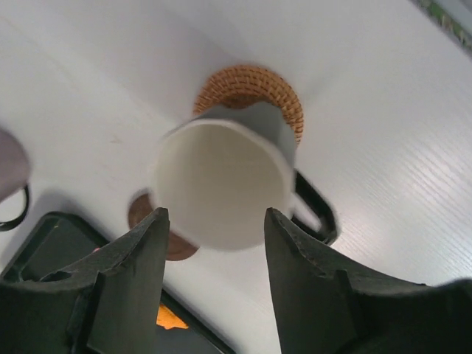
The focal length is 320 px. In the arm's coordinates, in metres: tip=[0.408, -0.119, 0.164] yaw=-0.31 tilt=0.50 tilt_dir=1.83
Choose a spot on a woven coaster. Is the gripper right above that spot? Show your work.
Woven coaster: pixel (251, 85)
Where the gripper would land: (239, 170)
Gap right in the image ~ -0.013 m, ignoring height (the point only appears right of the landing spot because of the viewpoint)
Gap up in the image ~ 0.031 m
Image right, in the arm's axes = (cos(yaw), sin(yaw)) = (cos(-0.31), sin(-0.31)) = (0.952, -0.305)
Image up, in the arm's axes = (-sin(yaw), cos(yaw)) = (0.305, 0.952)
Move = gap right * image right + gap up * image up = -0.013 * (0.952, -0.305) + 0.031 * (0.305, 0.952) = (-0.003, 0.033) m
New position = tip + move = (0.408, -0.119) + (-0.003, 0.033) = (0.405, -0.086) m
Distance to move = sqrt((-0.003)**2 + 0.033**2) = 0.033 m
Lined up (within 0.02 m)? 0.033 >= 0.02, so no
